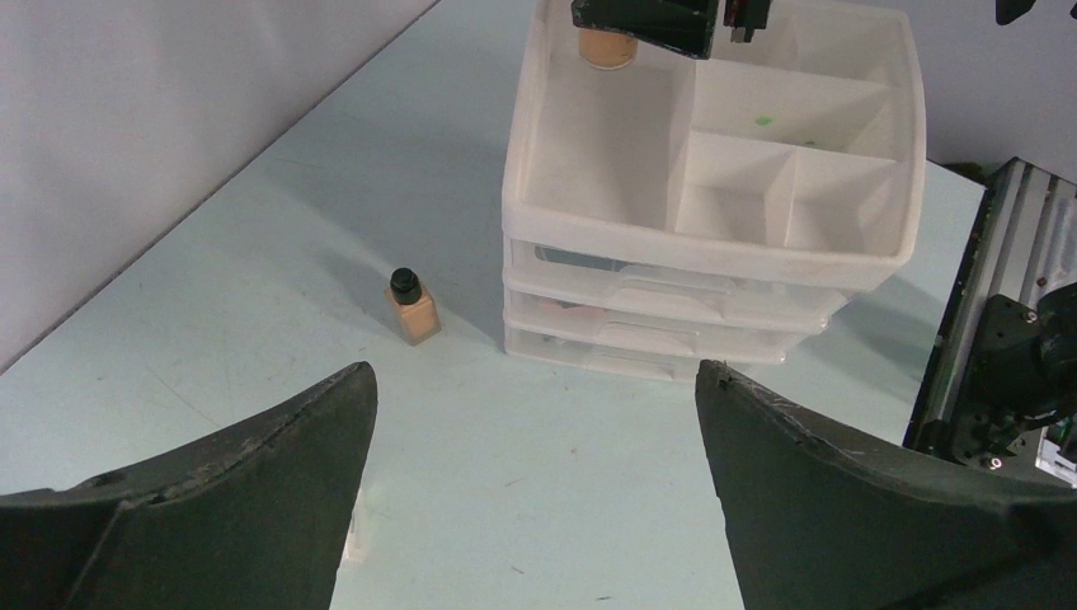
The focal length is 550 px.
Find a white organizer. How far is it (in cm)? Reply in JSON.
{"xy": [715, 178], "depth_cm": 33.8}
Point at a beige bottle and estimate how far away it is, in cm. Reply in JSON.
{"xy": [409, 298], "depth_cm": 44.3}
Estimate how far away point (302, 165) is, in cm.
59.0
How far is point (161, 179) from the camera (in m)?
0.52
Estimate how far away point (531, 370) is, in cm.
50.4
